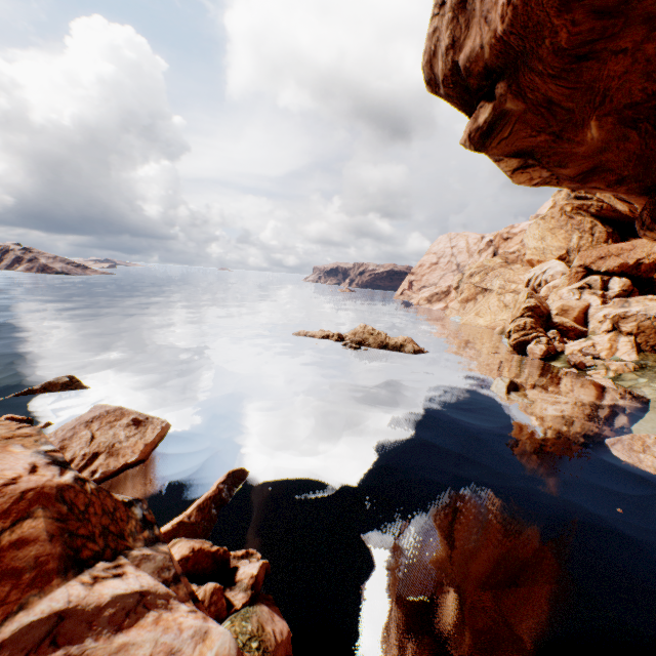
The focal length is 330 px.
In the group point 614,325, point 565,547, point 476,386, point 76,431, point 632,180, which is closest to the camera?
point 565,547

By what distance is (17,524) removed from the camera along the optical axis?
3.36 metres

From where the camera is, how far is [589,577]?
34.3ft

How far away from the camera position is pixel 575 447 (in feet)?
62.4

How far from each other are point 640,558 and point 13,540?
56.4 feet

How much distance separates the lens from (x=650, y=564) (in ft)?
36.6

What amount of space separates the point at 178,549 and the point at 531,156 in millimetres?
26882

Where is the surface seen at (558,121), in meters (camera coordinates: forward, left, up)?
(17.33, -12.16, 10.91)

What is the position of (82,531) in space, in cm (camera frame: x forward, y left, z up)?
(376, 281, -233)

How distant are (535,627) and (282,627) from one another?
6.77 metres

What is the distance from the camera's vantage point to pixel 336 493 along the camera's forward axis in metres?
13.5

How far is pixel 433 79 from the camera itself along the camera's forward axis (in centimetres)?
2311

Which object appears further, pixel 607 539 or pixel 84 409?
pixel 84 409

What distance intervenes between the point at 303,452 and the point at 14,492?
13.7 m

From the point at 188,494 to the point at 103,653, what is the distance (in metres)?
11.0

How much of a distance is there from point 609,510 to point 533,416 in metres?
9.76

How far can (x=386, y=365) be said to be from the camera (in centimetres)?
3309

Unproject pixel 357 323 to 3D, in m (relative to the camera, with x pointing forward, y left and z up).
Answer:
(59.38, -5.29, 0.83)

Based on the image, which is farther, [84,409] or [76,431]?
[84,409]

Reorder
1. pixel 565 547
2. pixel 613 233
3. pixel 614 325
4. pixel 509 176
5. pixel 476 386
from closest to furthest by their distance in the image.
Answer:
1. pixel 565 547
2. pixel 509 176
3. pixel 476 386
4. pixel 614 325
5. pixel 613 233

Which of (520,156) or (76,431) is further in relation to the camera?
(520,156)

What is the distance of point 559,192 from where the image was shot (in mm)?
64625

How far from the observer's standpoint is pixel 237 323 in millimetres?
50281
